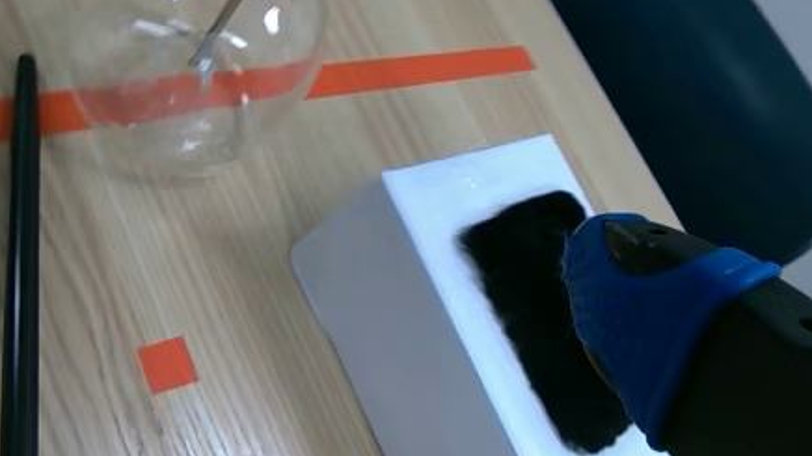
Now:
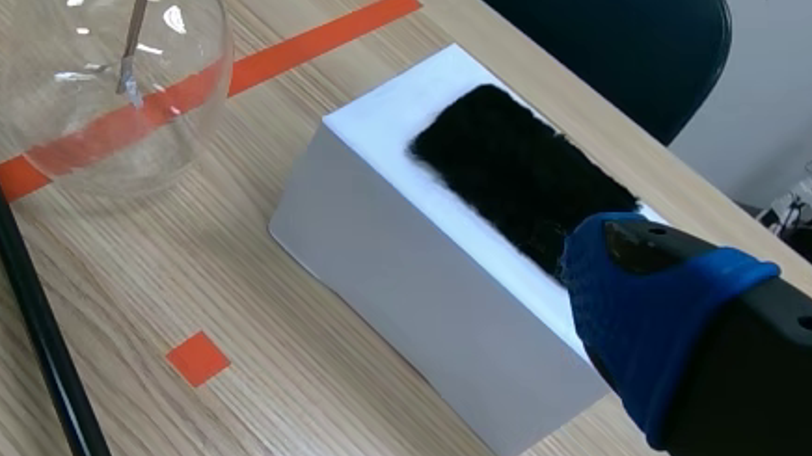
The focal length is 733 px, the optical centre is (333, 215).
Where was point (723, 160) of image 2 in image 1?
hidden
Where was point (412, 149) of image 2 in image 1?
[462, 238]
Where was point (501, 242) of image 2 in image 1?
[516, 371]
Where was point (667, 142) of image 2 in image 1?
hidden
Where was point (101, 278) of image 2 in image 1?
[103, 246]
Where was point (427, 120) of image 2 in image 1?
[489, 211]
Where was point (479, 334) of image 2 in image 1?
[457, 452]
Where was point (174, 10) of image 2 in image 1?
[272, 9]
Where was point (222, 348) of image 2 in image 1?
[195, 362]
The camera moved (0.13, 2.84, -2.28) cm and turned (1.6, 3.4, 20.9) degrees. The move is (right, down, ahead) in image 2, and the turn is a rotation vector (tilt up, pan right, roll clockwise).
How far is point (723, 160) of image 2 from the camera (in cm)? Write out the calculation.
In image 1: hidden, so can't triangulate
Depth ≈ 180.7 cm
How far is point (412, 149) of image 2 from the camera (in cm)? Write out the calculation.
In image 1: (462, 238)
Lens distortion: small
Corrected for the turn = (462, 238) rotated by (-1.6, -3.4, -20.9) degrees = (422, 218)
Shift in y = 218 - 149 = 69 px
Pixels from centre = 218 - 215 = 3 px
Depth = (focal length × move down - pixels from centre × move ahead) / shift = (733 × 2.84 - 3 × (-2.28)) / 69 = (2081.72 - (-6.84)) / 69 = 2088.56 / 69 = 30.3 cm
